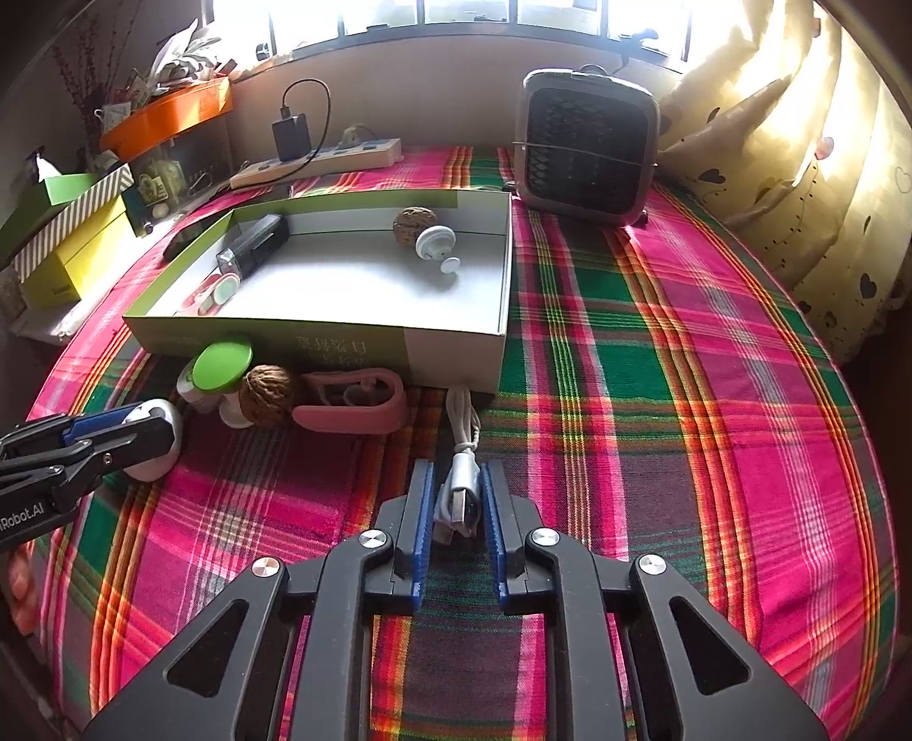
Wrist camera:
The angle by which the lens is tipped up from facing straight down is 41 deg.
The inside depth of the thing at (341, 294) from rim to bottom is 3.4 cm.
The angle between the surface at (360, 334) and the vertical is 3 deg.
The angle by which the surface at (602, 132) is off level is 83 deg.
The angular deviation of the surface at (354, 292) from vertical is 89 deg.
